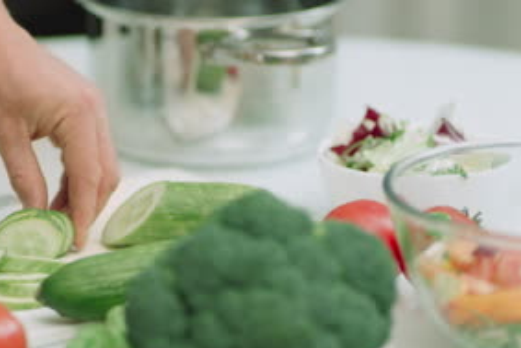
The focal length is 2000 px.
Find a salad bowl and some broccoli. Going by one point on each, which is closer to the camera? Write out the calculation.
Salad bowl: at (394, 144), depth ≈ 145.5 cm
Broccoli: at (266, 319), depth ≈ 108.4 cm
Compare the depths: 108.4 < 145.5
Closer: broccoli
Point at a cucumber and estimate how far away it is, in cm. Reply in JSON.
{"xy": [168, 210], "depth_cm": 139.8}
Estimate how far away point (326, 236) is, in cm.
113.0
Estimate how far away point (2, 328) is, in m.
1.14
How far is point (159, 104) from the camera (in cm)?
157.4
